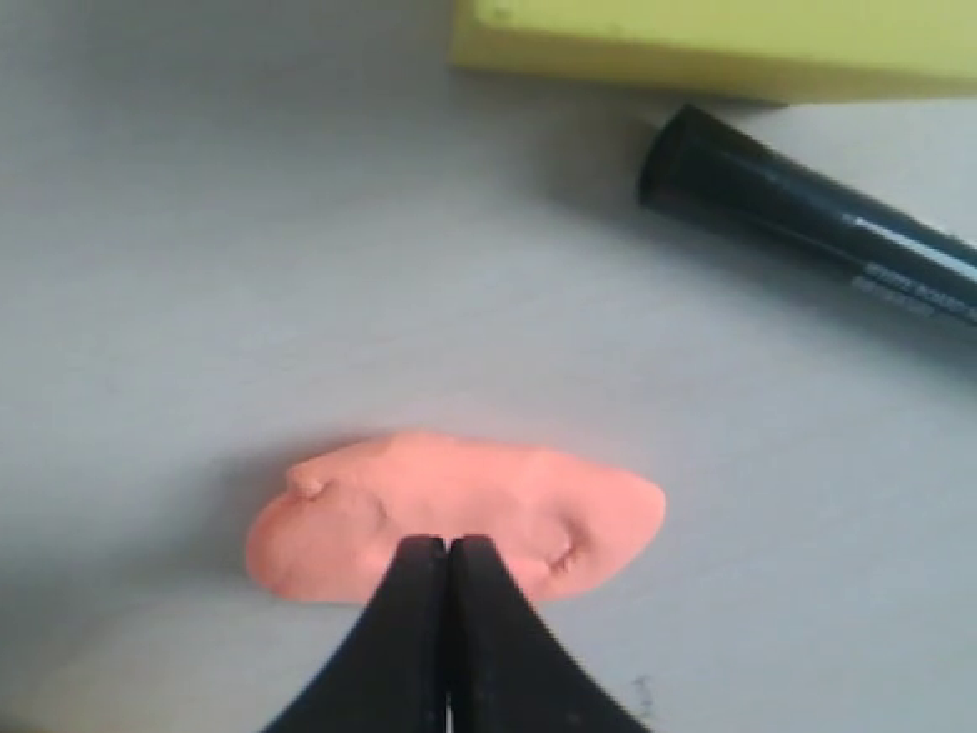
left or right of the jaws: the yellow cube @ (785, 50) Right.
What's the vertical misalignment between the gripper heading and the yellow cube @ (785, 50), seen in the wrist cam, in centimetres? A rough figure will do. Up by 7 cm.
Estimate the camera's range to the yellow cube @ (785, 50). Report lengths in centimetres. A rough figure will do. 8 cm.
